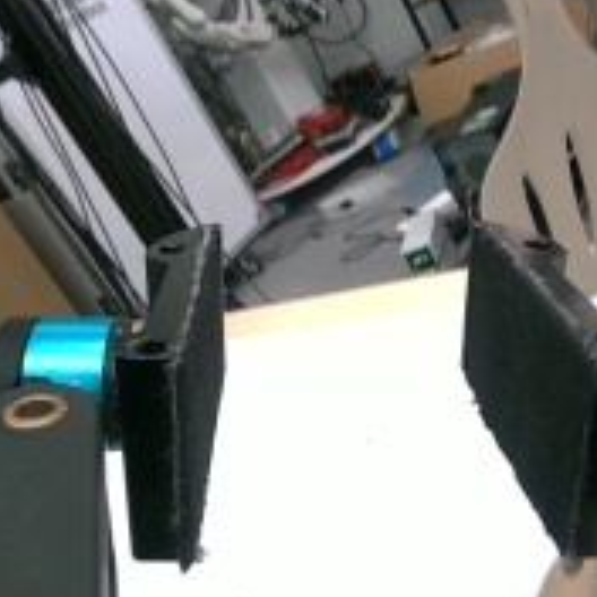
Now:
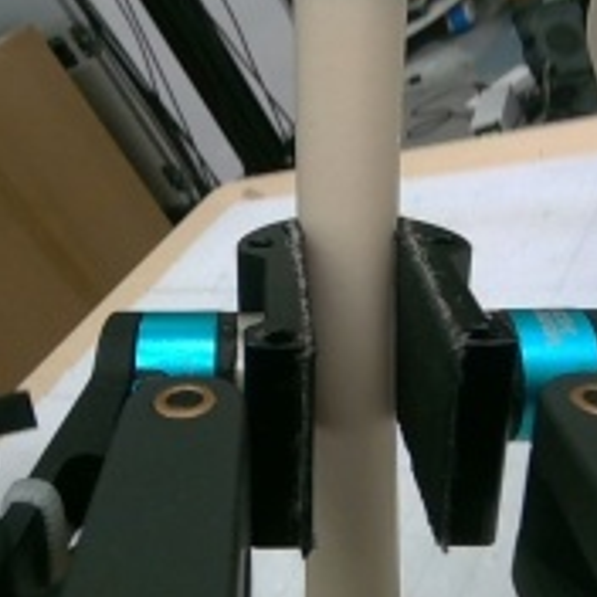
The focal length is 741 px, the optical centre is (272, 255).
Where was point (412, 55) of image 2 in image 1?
[342, 182]
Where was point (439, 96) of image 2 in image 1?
[370, 221]
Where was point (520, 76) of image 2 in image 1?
[445, 201]
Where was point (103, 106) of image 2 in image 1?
[38, 239]
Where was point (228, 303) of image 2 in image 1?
hidden
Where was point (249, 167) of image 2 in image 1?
hidden
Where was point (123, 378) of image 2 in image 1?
on the gripper
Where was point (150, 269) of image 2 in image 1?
hidden
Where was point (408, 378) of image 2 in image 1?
on the gripper
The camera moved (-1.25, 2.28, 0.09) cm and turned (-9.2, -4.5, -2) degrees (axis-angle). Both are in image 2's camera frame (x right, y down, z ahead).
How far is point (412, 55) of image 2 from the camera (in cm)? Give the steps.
In image 1: (342, 182)
Lens distortion: small
With the camera's turn undone = (342, 182) rotated by (9.2, 4.5, 2) degrees = (409, 61)
Disparity in y = 61 − 55 = 6 px, too small to triangulate
Depth ≈ 280.5 cm
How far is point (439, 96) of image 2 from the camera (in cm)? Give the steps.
In image 1: (370, 221)
Lens distortion: small
With the camera's turn undone = (370, 221) rotated by (9.2, 4.5, 2) degrees = (436, 103)
Disparity in y = 103 − 96 = 7 px, too small to triangulate
Depth ≈ 235.3 cm
